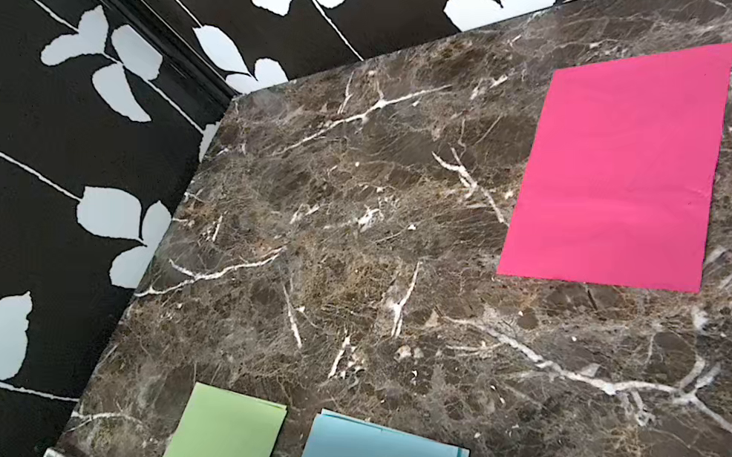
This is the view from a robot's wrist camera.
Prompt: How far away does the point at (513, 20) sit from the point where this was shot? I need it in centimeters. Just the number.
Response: 55.3

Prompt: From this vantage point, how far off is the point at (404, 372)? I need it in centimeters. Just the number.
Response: 41.3

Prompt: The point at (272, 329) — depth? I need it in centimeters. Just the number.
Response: 53.6

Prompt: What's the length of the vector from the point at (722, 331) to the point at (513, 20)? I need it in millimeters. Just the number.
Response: 386

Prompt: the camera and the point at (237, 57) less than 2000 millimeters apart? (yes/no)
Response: yes

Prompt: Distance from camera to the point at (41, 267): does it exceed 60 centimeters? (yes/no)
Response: yes

